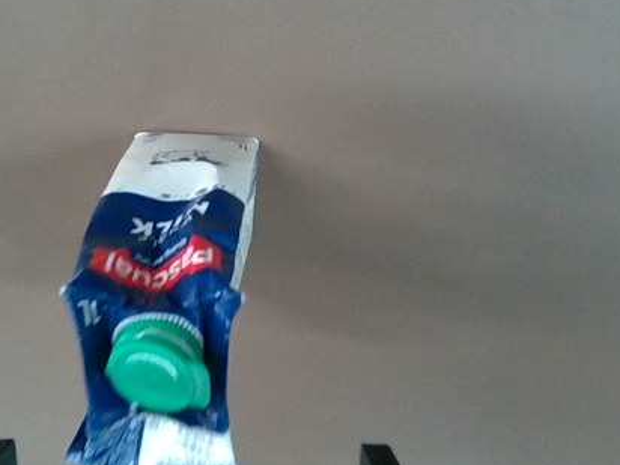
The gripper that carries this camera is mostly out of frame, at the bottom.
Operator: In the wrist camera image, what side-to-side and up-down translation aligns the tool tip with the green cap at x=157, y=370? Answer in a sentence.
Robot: Shift it 0.014 m left and 0.016 m up.
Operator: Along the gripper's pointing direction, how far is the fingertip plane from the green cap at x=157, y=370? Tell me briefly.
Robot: Approx. 0.029 m.
